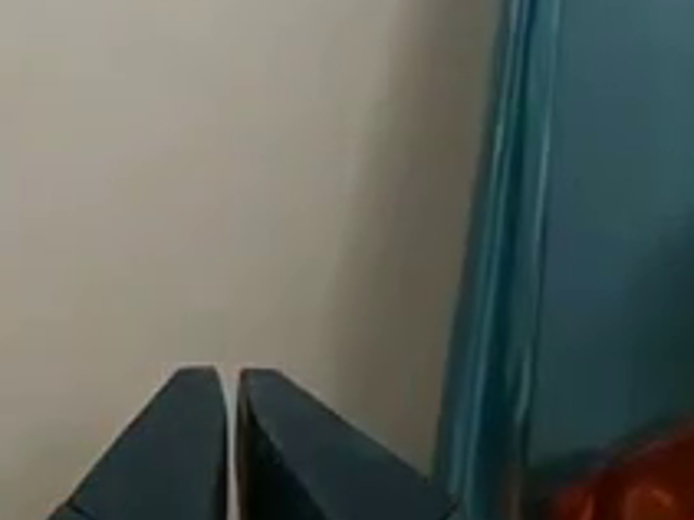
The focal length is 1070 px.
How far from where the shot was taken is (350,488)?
0.257 ft

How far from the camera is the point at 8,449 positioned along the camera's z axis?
143 mm

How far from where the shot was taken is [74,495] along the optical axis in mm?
73

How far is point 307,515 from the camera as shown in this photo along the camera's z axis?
0.08m

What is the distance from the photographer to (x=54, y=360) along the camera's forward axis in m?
0.15

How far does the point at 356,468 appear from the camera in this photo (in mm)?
82

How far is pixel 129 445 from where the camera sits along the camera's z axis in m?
0.08

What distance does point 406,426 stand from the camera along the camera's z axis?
0.595 feet

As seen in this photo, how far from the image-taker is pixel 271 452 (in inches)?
3.40
